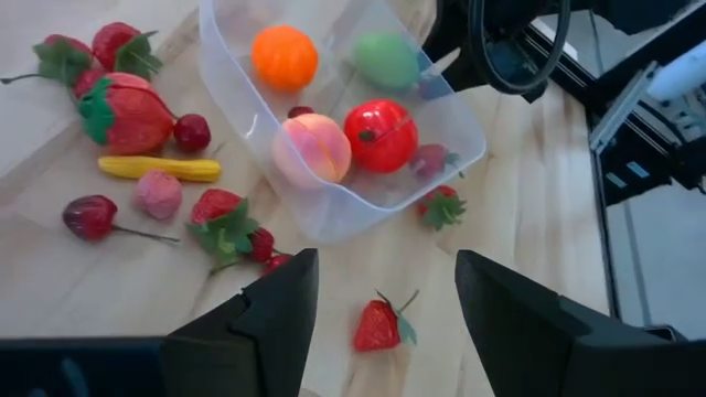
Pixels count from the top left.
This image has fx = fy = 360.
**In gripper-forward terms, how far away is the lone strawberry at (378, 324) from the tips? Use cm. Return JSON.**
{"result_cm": 8.6}

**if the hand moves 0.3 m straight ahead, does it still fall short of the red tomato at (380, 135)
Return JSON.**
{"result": false}

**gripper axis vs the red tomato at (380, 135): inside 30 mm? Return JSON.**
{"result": true}

